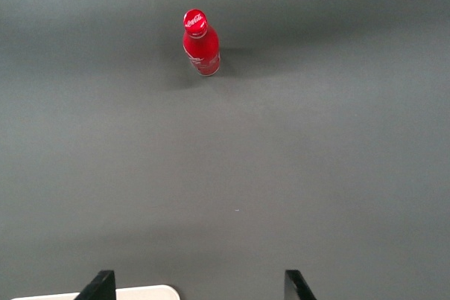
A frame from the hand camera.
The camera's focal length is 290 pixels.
The bottle lies ahead of the gripper tips, along the gripper axis, by 0.24 m.
